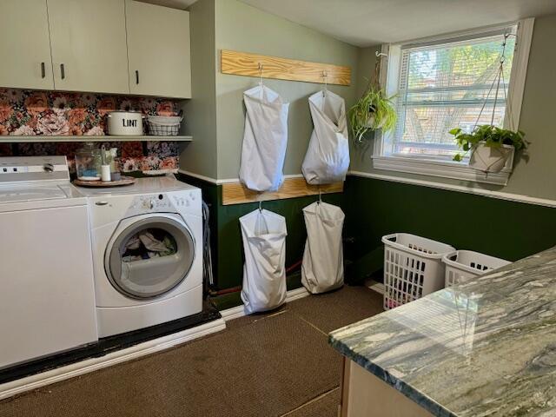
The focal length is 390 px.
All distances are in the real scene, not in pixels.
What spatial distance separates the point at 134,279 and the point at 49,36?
60.6 inches

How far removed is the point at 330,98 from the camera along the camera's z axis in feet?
10.1

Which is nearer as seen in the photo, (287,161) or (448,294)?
(448,294)

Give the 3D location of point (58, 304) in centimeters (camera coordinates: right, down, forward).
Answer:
(-121, 53, 214)

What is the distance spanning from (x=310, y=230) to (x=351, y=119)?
1.00 m

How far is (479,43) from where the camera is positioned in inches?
101

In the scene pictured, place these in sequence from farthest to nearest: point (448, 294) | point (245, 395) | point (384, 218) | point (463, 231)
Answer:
point (384, 218)
point (463, 231)
point (245, 395)
point (448, 294)

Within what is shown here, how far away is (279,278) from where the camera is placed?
286 cm

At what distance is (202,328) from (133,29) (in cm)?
206

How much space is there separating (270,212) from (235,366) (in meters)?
1.13

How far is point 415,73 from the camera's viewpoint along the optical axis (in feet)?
9.79

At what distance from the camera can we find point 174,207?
2.43 metres

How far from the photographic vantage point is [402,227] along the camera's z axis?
3074 millimetres

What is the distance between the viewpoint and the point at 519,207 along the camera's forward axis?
2365 mm

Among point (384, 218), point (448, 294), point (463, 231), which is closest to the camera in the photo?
point (448, 294)

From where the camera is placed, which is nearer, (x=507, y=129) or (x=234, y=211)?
(x=507, y=129)

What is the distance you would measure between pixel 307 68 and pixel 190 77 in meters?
0.88

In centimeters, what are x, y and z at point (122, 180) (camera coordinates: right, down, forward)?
(-105, -19, 261)

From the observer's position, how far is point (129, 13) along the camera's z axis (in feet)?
8.32

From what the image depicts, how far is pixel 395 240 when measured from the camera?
10.1ft

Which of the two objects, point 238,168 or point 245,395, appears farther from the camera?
point 238,168

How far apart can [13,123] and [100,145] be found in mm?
551

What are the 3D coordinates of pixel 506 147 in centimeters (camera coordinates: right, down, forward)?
(135, -36, 229)
